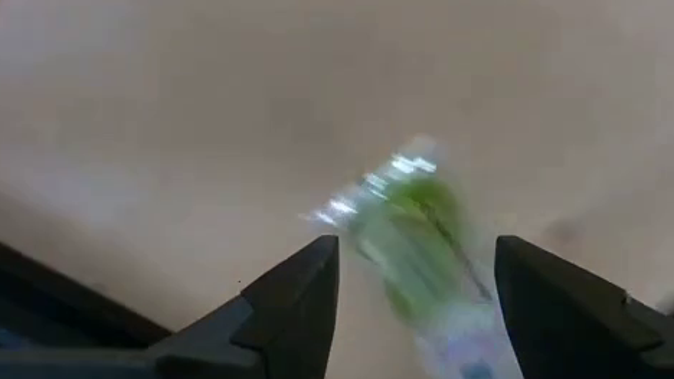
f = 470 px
Along the viewing direction, how far away is point (470, 136)? Round it.
About 4 inches.
Say whether point (32, 319) is located less than 9.6 inches from the camera that shot this. (Y/N)
Y
How far are point (409, 307) and the green-wrapped candy near (415, 238) from each other? Round it.
Straight line: 1 inch.
How far off is the green-wrapped candy near (415, 238) from whoever took this picture? Round it.
The green-wrapped candy near (415, 238) sits about 5 inches away.
Looking at this photo, what's the depth of point (274, 156)? Round it.
Point (274, 156) sits about 5 inches away.
